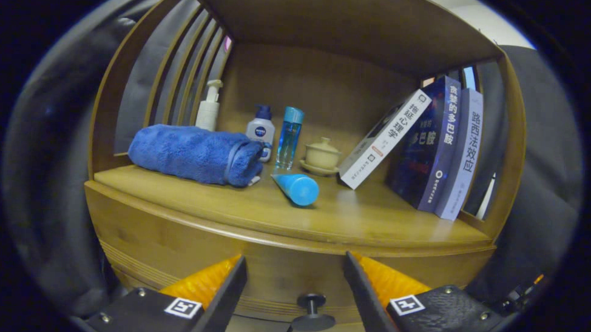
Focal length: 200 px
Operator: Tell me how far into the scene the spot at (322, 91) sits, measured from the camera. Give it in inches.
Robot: 18.2
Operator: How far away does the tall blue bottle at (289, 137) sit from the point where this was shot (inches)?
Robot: 15.5
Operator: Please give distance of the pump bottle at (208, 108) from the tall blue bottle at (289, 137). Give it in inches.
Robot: 7.4
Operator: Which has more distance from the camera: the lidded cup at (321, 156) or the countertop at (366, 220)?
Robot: lidded cup
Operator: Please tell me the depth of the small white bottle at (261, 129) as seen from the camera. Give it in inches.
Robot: 16.0
